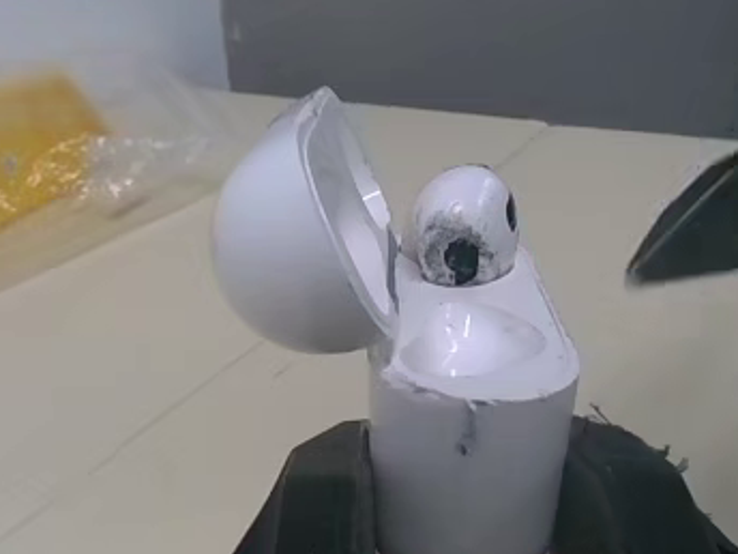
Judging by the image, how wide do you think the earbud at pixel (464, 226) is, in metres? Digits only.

0.010

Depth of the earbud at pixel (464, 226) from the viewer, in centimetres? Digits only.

8.0

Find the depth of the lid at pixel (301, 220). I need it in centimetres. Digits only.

7.5

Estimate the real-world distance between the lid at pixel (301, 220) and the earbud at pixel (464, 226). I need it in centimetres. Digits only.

1.5

